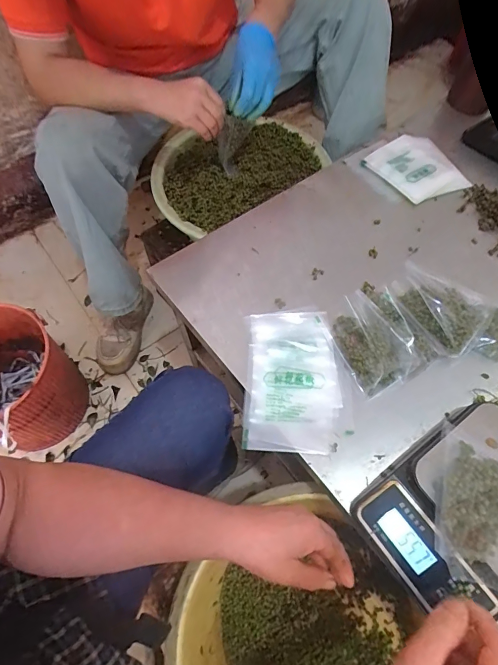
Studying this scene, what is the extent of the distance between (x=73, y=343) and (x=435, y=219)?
3.067ft

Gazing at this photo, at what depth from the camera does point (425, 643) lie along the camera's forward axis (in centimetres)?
27.7

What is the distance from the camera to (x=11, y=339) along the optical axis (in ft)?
3.082

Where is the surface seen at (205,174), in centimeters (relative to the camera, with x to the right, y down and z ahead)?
(-9.2, -33.3, 80.1)

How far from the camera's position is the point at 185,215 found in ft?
2.464

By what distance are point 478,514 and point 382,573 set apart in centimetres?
31.3

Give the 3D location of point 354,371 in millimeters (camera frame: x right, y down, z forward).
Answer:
(140, 51, 500)

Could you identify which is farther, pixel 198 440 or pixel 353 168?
pixel 353 168

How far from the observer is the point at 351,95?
2.865 feet

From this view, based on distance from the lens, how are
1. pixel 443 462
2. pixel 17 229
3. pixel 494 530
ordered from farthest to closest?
pixel 17 229 > pixel 443 462 > pixel 494 530

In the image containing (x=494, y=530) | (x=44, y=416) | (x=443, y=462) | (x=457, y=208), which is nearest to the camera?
(x=494, y=530)

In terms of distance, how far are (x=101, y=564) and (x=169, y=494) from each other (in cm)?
8.1

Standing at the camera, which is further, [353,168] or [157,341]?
[157,341]

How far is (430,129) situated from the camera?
81.9 centimetres

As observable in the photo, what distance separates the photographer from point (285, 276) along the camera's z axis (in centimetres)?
58.0

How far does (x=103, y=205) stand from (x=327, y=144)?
0.555 m

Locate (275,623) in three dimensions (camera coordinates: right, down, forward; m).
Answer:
(0.040, 0.437, 0.565)

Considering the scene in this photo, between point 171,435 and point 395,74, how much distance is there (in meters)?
1.902

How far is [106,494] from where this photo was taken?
1.180 feet

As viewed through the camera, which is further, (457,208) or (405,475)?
(457,208)

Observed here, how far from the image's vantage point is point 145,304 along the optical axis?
1.002 m

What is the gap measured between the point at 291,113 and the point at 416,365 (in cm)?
146.5

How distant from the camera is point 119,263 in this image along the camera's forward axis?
2.749ft
